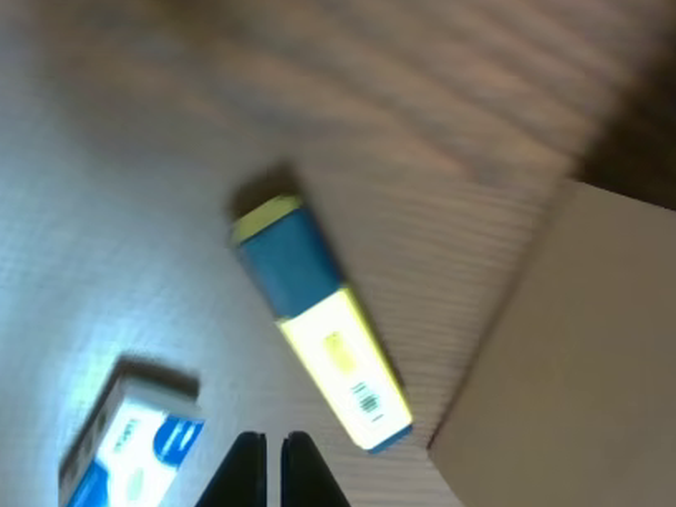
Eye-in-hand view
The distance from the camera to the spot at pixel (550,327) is 0.204 m.
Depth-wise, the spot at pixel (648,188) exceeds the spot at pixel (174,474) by 0.056 m.
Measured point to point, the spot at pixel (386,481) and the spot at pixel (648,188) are 0.167 m apart.
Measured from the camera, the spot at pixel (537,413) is 0.199 m away.
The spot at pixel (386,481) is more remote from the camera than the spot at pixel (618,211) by 0.054 m.
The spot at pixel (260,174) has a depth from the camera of 0.166 m.
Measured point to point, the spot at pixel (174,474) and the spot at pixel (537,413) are 0.130 m apart.
